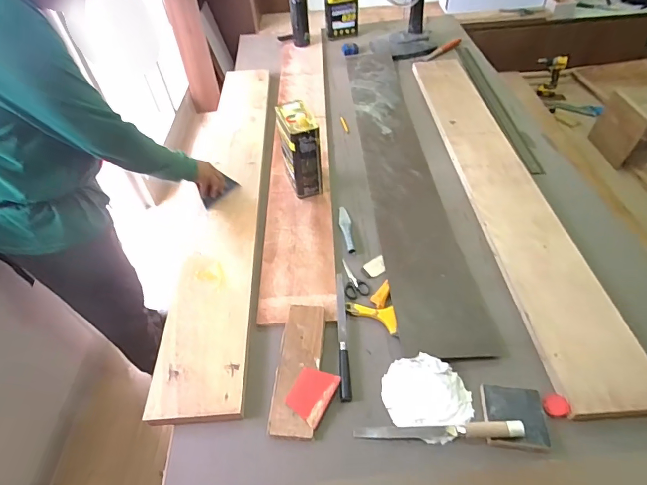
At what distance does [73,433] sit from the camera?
136.5 cm

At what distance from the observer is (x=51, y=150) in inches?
35.33

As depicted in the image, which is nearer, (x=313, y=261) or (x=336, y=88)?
(x=313, y=261)

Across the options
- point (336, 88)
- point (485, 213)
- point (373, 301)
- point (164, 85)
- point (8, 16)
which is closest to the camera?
point (8, 16)

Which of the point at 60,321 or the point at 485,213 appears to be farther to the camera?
the point at 60,321

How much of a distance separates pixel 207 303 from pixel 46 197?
0.457 meters

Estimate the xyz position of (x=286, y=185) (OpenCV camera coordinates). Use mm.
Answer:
(-124, -191, 1312)

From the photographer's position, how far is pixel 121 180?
208.6 centimetres

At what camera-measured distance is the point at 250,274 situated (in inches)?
41.18

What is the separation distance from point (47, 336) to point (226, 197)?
80.5 cm

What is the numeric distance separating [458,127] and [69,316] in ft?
5.155

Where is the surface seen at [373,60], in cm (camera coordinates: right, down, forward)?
(23.8, -85.9, 184.5)

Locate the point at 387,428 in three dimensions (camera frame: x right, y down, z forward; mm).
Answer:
(129, 375, 788)

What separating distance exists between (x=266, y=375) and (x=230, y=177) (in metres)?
0.697

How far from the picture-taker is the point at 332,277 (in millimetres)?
1029

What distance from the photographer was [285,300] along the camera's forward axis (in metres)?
0.993

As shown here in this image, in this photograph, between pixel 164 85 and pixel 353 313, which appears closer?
pixel 353 313

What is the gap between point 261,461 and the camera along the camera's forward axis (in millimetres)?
767

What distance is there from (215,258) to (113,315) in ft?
1.411

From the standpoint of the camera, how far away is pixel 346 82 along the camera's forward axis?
5.752ft

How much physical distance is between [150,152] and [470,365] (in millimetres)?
948

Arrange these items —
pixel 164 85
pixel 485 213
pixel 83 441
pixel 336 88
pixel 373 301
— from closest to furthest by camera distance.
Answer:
pixel 373 301
pixel 485 213
pixel 83 441
pixel 336 88
pixel 164 85

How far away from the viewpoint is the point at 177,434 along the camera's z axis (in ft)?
2.618
